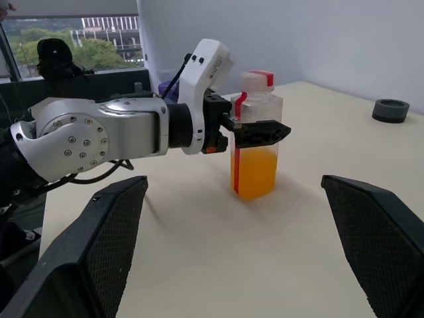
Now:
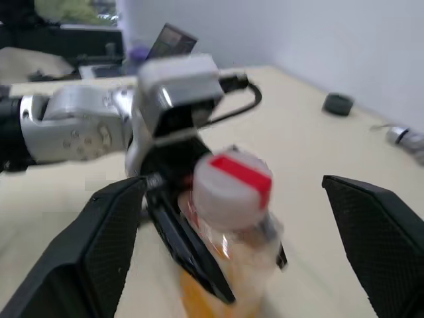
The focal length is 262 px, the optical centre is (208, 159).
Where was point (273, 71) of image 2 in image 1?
[307, 85]
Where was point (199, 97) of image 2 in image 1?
moved
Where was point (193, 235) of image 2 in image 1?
moved
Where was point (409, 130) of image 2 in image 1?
out of view
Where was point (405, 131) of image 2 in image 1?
out of view
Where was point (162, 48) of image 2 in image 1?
hidden
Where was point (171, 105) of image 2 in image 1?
moved
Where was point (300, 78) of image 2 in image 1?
[338, 89]
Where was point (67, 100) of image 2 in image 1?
moved
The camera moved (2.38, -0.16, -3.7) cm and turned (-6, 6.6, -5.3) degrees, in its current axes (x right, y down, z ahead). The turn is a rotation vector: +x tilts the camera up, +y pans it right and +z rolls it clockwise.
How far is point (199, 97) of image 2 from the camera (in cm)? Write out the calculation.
In image 1: it moved, so can't triangulate
Depth ≈ 14.5 cm
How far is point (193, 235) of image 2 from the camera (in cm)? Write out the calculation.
In image 1: it moved, so can't triangulate
Depth ≈ 14.0 cm
